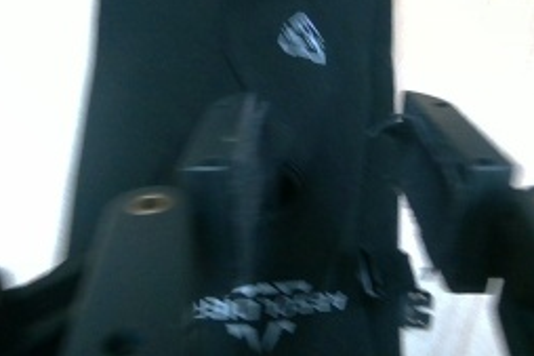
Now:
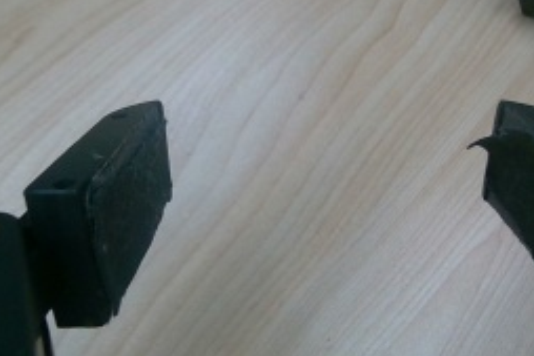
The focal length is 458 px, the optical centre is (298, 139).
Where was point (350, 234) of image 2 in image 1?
hidden
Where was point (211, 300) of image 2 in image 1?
hidden
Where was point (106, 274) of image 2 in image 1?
on the gripper
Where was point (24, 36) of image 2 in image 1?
out of view
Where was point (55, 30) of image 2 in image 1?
out of view
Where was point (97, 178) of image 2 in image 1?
on the gripper
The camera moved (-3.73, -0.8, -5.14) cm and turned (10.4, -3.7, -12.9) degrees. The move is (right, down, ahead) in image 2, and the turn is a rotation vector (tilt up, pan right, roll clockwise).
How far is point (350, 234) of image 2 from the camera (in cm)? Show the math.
Match in image 1: hidden, so can't triangulate
Depth by eye: about 20.1 cm
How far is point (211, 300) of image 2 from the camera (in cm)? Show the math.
Match in image 1: hidden, so can't triangulate
Depth by eye: about 18.2 cm
